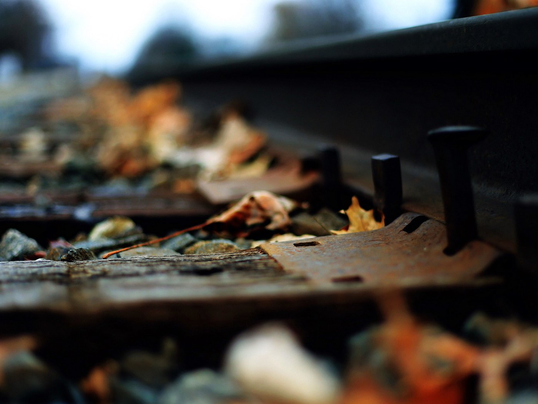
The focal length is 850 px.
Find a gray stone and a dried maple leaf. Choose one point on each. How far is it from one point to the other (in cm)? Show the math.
Gray stone: at (111, 243), depth ≈ 58.9 cm
Dried maple leaf: at (241, 216), depth ≈ 61.9 cm
Difference across the image ≈ 9.1 cm
Depth difference = 61.9 − 58.9 = 3.0 cm
Distance = √(difference across the image² + depth difference²) = √(9.1² + 3.0²) = 9.6 cm
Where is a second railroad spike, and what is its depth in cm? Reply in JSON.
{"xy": [457, 181], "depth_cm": 46.1}
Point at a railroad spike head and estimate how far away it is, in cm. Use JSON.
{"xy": [387, 185], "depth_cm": 55.5}
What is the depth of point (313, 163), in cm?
74.3
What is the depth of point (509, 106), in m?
0.53
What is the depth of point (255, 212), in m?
0.62
